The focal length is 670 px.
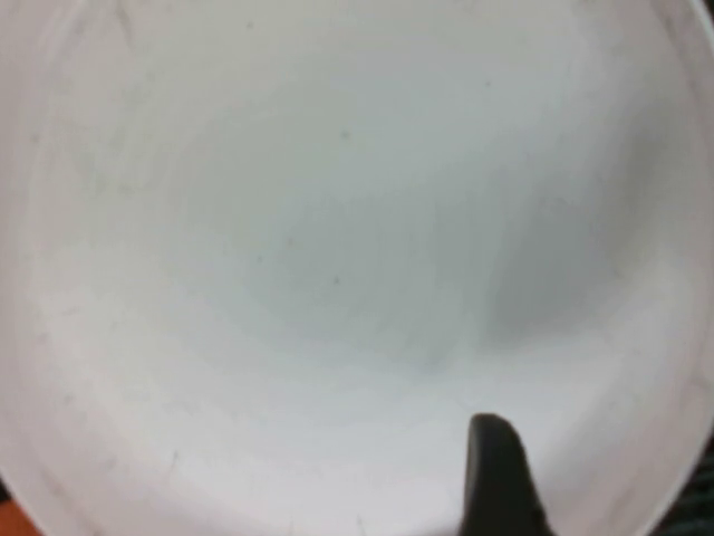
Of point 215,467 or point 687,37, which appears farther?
point 215,467

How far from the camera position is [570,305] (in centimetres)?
16.3

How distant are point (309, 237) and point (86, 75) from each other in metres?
0.081

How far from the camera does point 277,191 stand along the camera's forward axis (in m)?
0.184

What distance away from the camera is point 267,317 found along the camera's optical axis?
186mm

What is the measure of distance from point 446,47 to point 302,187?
0.051m

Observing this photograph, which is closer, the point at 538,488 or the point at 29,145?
the point at 538,488

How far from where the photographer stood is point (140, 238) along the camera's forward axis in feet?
0.644

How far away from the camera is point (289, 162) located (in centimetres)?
18.3

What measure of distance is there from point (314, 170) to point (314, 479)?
83 millimetres

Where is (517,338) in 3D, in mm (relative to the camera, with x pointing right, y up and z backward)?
(40, -14, -167)

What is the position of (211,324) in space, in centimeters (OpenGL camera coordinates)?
(-4.1, -1.2, -19.1)

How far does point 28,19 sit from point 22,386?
0.106 meters

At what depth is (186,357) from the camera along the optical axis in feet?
0.633

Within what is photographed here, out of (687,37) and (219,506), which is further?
(219,506)

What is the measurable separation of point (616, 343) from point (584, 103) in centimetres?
5.7

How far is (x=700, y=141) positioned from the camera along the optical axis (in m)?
0.151

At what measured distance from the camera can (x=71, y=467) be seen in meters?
0.197

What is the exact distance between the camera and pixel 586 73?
0.160 m

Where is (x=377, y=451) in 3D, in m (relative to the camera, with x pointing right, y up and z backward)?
(0.006, -0.044, -0.178)

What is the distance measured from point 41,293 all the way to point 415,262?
0.111m
